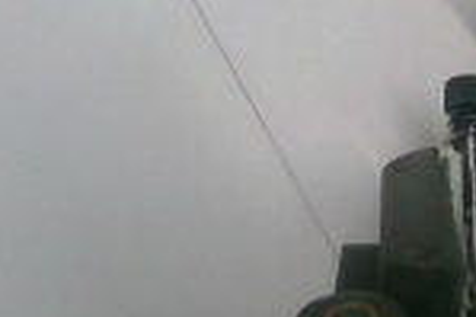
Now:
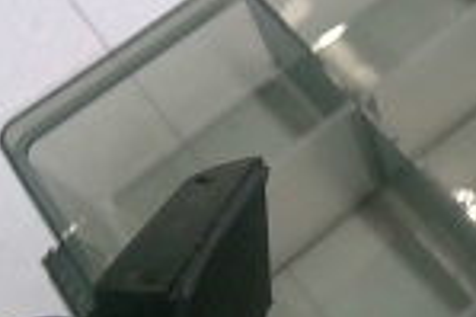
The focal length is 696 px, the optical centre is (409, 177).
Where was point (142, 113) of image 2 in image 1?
out of view
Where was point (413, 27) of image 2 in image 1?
out of view
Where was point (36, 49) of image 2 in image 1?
out of view
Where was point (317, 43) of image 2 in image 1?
out of view
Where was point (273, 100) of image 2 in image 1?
out of view
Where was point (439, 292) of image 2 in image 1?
out of view
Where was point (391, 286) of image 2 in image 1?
out of view
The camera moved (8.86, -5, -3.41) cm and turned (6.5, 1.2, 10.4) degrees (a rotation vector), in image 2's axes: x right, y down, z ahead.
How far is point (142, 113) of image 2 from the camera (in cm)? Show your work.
In image 1: out of view, so can't triangulate
Depth by eye ≈ 17.1 cm
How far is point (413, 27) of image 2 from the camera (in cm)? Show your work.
In image 1: out of view, so can't triangulate
Depth by eye ≈ 20.0 cm
